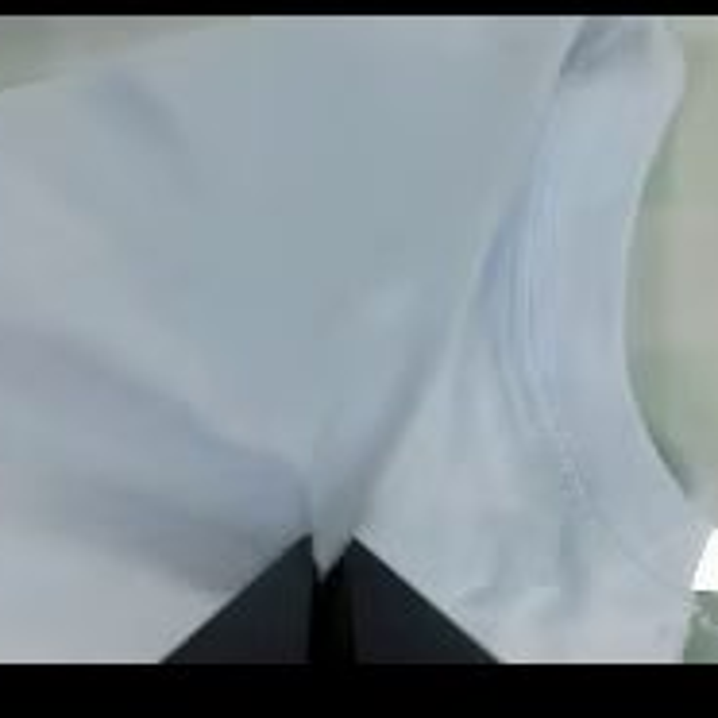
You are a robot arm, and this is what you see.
range to the spot at 148,241 (inches):
10
straight-line distance the spot at 472,623 to the spot at 542,360 (inches):
4
the spot at 600,534 camera range (inches):
11
depth order the spot at 542,360 vs the spot at 700,82 - farther:
spot at 542,360
the spot at 380,125 depth (from camera) (inches):
9
the spot at 52,264 depth from viewpoint (inches):
10
the spot at 472,623 depth value (inches):
11
real distance the spot at 600,534 to the spot at 148,241 (inches):
6
